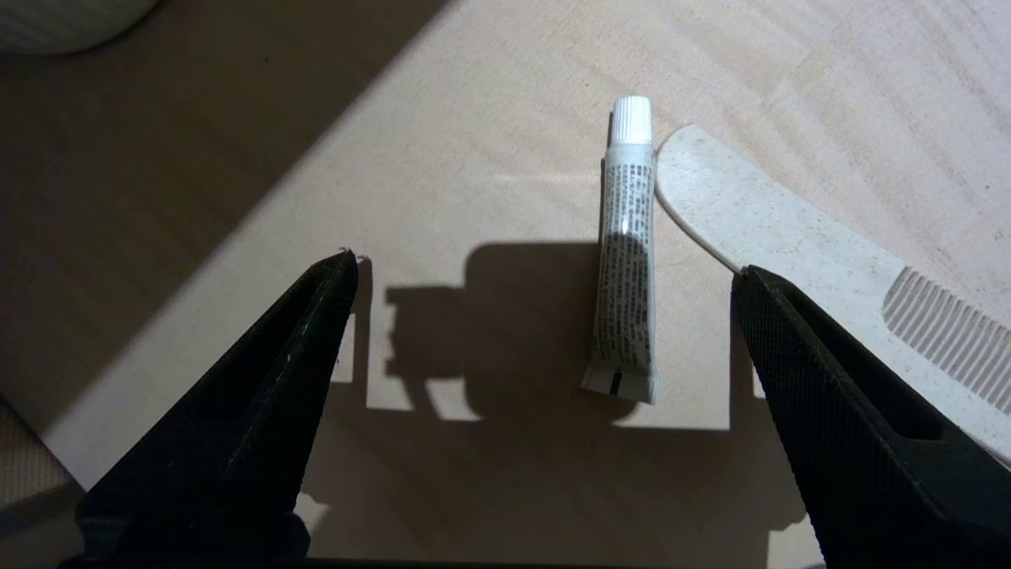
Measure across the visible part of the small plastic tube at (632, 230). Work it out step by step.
True size ≈ 7.2 cm
Opposite edges: (617, 397), (645, 97)
Size in the image = √((645 - 617)² + (397 - 97)²) = 301 px
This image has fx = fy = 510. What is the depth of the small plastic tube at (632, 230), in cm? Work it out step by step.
Distance = focal length × true size / size in the image = 510 × 7.2 / 301 = 12.2 cm
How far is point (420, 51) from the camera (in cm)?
13.0
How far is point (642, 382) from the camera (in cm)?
12.3
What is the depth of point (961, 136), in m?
0.122
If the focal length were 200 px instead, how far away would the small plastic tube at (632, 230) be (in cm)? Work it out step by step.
Distance = focal length × true size / size in the image = 200 × 7.2 / 301 = 4.8 cm
